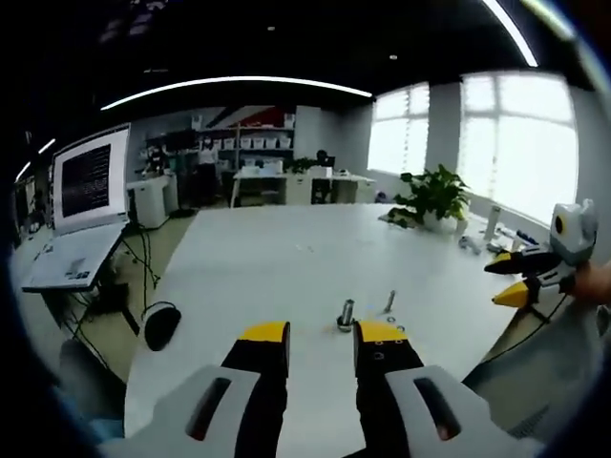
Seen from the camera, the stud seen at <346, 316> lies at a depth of 1.1 feet.
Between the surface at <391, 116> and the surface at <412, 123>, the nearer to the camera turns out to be the surface at <412, 123>.
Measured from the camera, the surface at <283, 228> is 2.8 feet away.
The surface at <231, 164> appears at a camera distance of 15.1 feet.
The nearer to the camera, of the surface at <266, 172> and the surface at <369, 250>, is the surface at <369, 250>.
